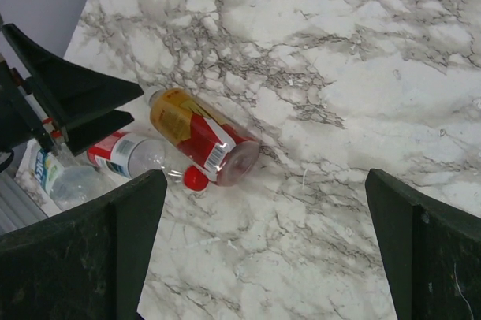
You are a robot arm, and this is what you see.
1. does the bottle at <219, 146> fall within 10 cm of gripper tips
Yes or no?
No
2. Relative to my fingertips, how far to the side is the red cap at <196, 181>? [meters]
Left by 0.095 m
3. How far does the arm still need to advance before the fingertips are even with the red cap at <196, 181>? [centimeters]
14.6 cm
